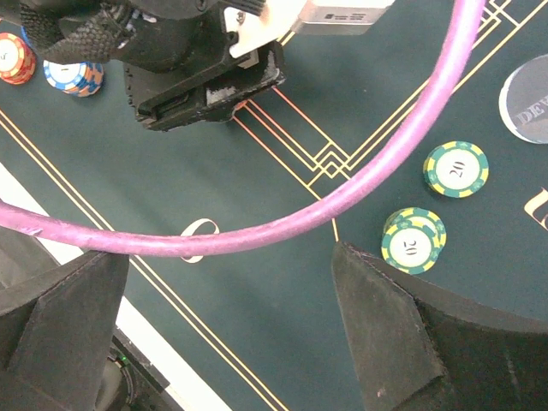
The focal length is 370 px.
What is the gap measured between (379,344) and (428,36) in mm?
268

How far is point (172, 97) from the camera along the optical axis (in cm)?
20.4

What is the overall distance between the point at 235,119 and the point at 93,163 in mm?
138

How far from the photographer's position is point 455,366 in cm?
7.0

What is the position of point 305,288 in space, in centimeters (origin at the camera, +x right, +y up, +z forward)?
(2.5, -7.0, 31.7)

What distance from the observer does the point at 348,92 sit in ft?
0.99

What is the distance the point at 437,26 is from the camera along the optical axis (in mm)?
293

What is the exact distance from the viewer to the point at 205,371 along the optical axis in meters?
0.33

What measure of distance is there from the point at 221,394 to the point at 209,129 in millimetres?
236

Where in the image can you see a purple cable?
(261, 232)

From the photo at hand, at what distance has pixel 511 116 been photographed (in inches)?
11.26

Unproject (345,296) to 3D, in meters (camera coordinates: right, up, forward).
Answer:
(0.025, -0.033, 0.137)

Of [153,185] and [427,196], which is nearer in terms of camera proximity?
[427,196]

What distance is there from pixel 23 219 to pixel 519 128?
317 millimetres

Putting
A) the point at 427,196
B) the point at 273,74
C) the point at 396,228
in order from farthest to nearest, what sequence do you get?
the point at 427,196
the point at 396,228
the point at 273,74

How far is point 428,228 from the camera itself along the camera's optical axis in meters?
0.28

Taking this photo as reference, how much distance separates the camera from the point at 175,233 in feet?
1.06

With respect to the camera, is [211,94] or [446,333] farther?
[211,94]
